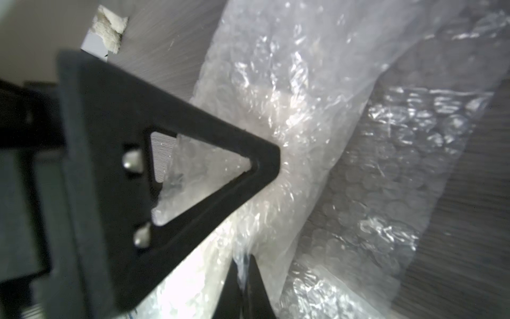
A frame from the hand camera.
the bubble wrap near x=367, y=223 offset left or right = 7 cm to the right.
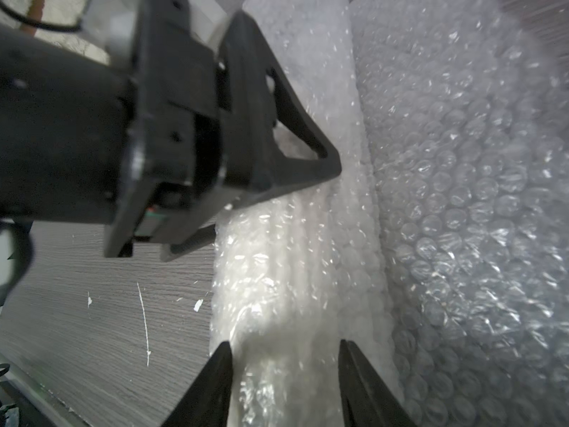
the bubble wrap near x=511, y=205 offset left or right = 10 cm to the right.
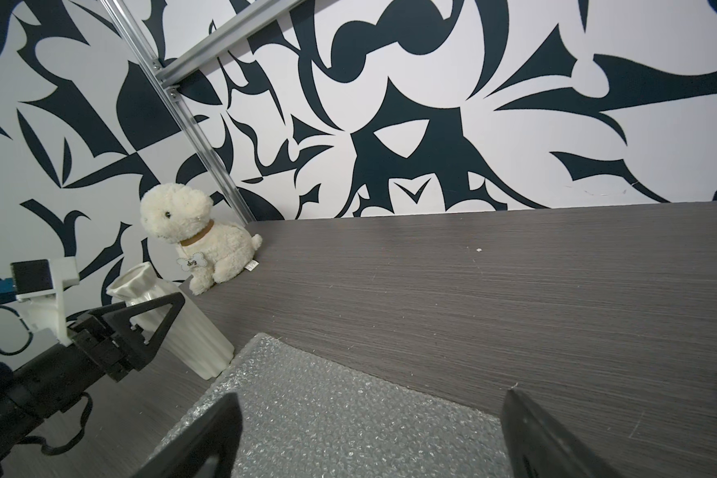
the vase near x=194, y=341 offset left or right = 26 cm to the left.
